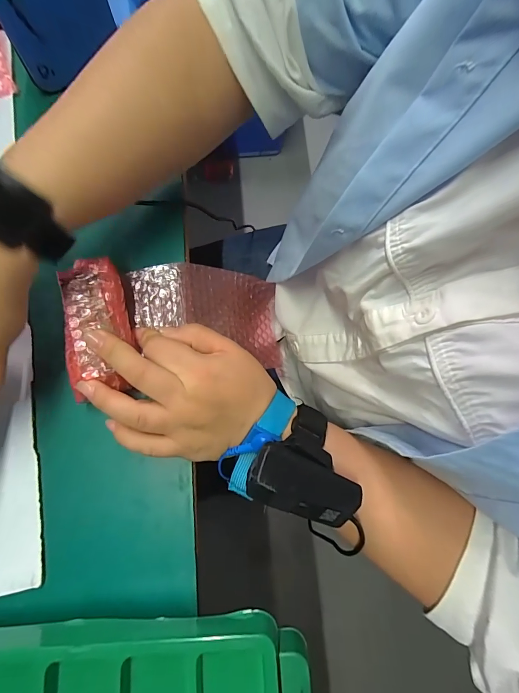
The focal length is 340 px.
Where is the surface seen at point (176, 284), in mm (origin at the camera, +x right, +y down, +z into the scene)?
(-69, -53, 271)

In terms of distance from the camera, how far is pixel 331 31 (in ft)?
0.600

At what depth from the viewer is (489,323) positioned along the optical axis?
174 mm

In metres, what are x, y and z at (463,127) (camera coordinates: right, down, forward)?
(0.096, -0.105, 0.158)

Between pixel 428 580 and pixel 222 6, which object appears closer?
pixel 222 6

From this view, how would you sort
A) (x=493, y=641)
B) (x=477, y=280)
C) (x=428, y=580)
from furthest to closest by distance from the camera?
(x=428, y=580) → (x=493, y=641) → (x=477, y=280)

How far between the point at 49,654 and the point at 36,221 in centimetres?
24.1

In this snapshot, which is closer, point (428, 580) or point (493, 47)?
point (493, 47)

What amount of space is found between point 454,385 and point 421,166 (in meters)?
0.115

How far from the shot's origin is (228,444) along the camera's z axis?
252mm

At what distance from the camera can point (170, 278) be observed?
0.271 meters

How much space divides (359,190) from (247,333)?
7.07 inches

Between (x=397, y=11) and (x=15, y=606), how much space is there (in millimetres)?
416

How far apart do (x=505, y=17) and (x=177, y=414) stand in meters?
0.251

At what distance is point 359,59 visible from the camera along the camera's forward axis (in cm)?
19.3

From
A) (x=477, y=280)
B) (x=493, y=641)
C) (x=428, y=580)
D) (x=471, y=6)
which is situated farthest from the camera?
(x=428, y=580)

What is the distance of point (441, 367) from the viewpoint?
183 mm

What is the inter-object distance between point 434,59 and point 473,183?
6.0 centimetres

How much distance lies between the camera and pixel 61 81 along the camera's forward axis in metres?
0.294

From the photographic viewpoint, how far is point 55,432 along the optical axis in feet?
0.926

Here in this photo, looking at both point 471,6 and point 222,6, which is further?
point 222,6

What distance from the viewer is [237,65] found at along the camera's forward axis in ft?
0.666

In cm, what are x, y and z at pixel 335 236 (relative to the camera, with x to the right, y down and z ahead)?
(5.1, -7.7, 22.9)
